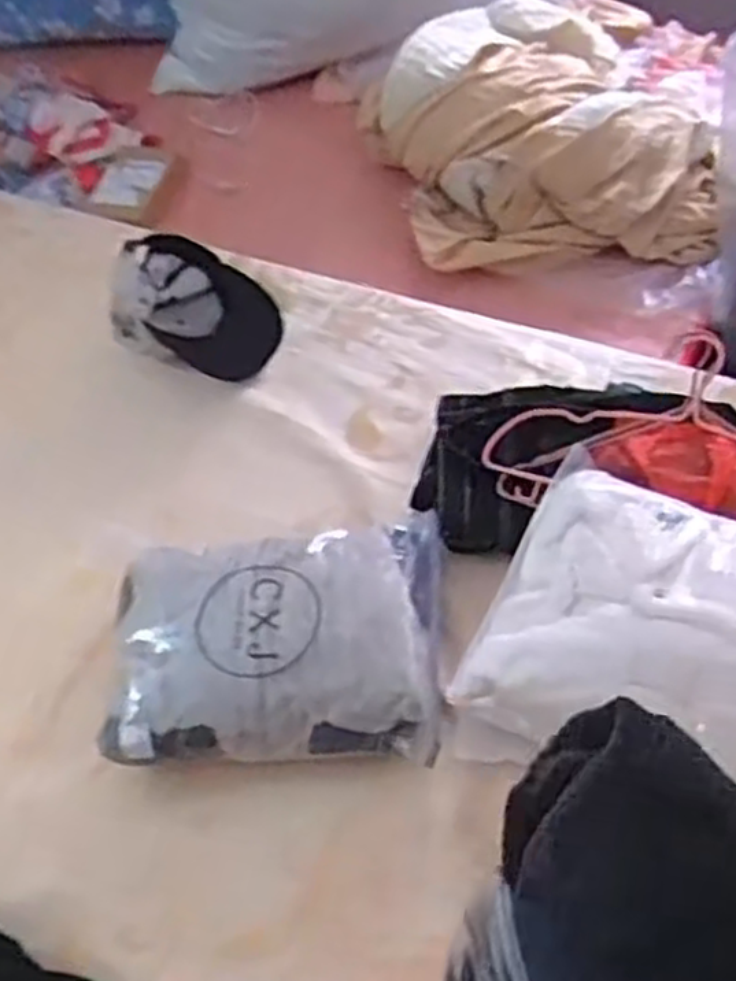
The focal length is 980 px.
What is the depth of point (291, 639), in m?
1.034
